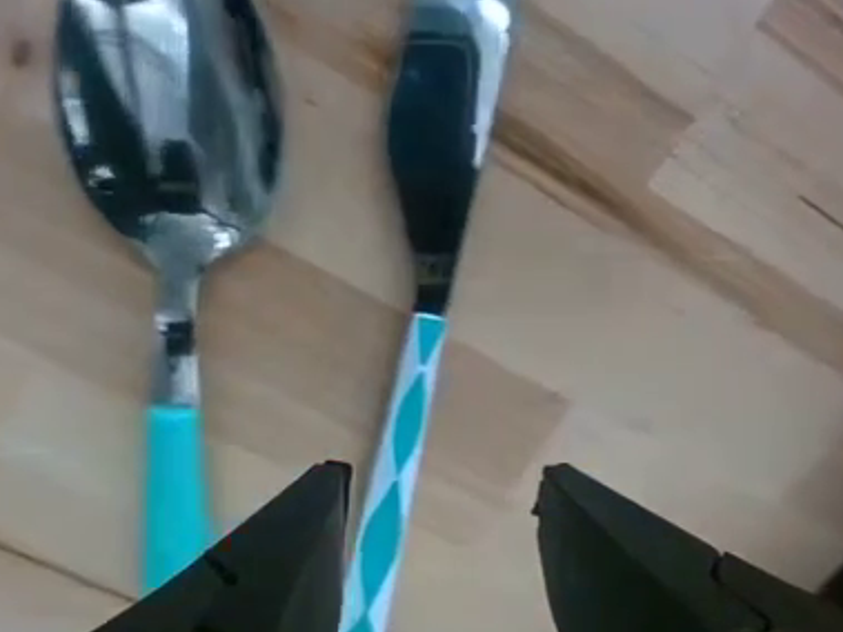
**Question:** When the spoon seen at (165, 74) is moved to the knife seen at (428, 127), does it go right or left in the photo?
**Answer:** right

**Question:** In the photo, does the teal-and-white striped utensil handle seen at (370, 593) lie right or left of the spoon seen at (165, 74)?
**Answer:** right

**Question:** If the gripper moves 0.013 m forward, will its fingertips undershoot the spoon seen at (165, 74)? (yes/no)
**Answer:** yes

**Question:** Is the spoon seen at (165, 74) at a smaller or larger distance from the camera than the teal-and-white striped utensil handle seen at (370, 593)? Say closer or farther.
**Answer:** closer

**Question:** In this photo, which way must the teal-and-white striped utensil handle seen at (370, 593) travel vertically to reach the knife seen at (428, 127): up or down?
**Answer:** up

**Question:** Which vertical direction in the image is the teal-and-white striped utensil handle seen at (370, 593) from the spoon seen at (165, 74)? Answer up or down.
**Answer:** down

